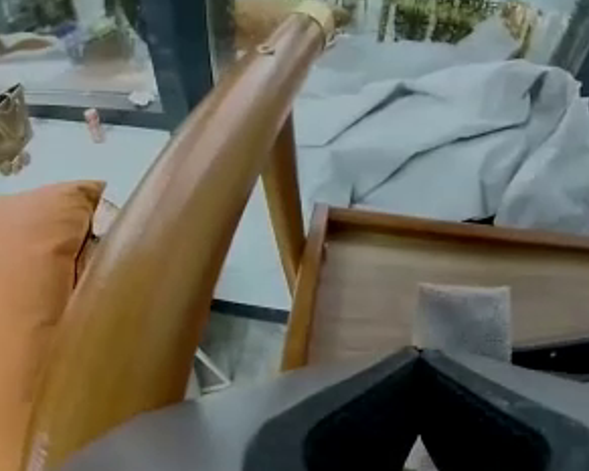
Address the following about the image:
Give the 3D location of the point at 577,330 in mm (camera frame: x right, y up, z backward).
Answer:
(200, -80, -158)

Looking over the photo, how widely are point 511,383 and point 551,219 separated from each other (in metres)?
0.406

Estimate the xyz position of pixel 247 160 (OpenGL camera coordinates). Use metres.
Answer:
(-0.014, 0.021, -0.090)

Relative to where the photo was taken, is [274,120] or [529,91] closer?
[274,120]

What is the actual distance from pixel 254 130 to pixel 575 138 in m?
0.466

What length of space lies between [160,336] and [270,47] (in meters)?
0.107

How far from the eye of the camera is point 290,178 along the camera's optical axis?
16.1 cm

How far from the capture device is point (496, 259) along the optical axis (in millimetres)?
200

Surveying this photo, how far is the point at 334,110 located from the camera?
0.593m

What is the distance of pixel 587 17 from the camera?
35.2cm

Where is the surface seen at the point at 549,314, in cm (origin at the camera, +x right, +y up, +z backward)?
(17.9, -6.5, -16.9)

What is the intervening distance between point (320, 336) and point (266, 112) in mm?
134

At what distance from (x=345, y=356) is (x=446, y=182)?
0.342 meters

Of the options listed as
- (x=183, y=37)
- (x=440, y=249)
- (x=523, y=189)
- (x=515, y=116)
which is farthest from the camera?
(x=183, y=37)

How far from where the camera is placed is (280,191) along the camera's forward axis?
0.533 feet

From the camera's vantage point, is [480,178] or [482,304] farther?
[480,178]

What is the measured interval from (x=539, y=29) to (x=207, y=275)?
0.844m

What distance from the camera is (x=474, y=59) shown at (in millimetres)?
579

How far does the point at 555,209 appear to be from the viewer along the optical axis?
1.059 feet

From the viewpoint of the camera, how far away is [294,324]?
179mm

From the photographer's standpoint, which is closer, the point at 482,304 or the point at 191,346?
the point at 191,346

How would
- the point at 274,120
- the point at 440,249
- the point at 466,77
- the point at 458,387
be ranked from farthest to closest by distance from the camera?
the point at 466,77
the point at 440,249
the point at 274,120
the point at 458,387

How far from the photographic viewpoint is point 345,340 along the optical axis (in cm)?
18.2
